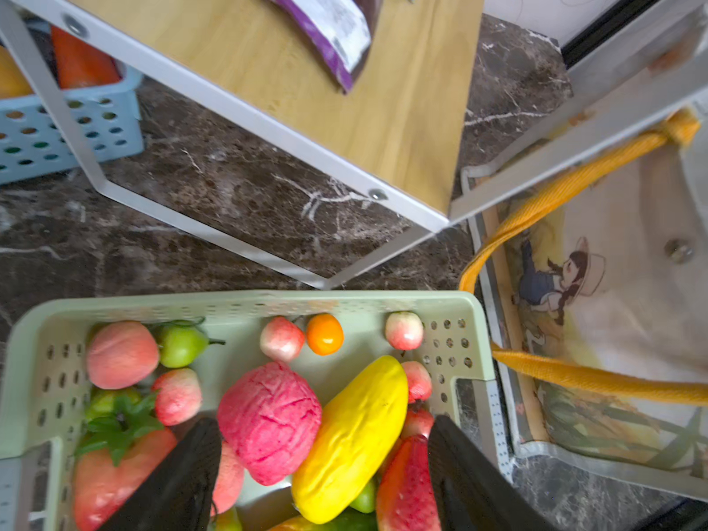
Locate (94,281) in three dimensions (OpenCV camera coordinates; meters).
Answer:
(-0.196, 0.011, 0.204)

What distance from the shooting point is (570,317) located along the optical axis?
0.301m

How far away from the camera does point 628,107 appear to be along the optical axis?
0.293 feet

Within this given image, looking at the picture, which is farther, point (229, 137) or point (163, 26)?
point (229, 137)

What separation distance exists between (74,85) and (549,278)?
424 mm

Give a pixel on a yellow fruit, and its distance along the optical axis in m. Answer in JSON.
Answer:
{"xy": [355, 438], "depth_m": 0.212}

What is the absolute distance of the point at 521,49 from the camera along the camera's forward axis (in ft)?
1.757

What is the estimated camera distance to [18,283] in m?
0.183

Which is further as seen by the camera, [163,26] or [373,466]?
[373,466]

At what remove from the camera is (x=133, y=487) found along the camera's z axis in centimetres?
15.4

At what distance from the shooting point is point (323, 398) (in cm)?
25.7

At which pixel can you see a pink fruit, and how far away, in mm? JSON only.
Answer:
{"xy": [268, 419], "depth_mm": 178}

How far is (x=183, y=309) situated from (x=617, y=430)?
349 mm

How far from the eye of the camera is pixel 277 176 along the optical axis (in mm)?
288

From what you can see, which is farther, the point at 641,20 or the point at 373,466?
the point at 641,20

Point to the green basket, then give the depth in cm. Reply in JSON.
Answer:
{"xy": [222, 301], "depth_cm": 16.8}

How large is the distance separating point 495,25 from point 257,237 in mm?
532

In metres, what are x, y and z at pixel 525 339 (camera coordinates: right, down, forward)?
(0.187, 0.076, 0.354)

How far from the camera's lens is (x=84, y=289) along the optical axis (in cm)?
20.0

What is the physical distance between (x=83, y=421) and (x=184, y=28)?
0.210 metres
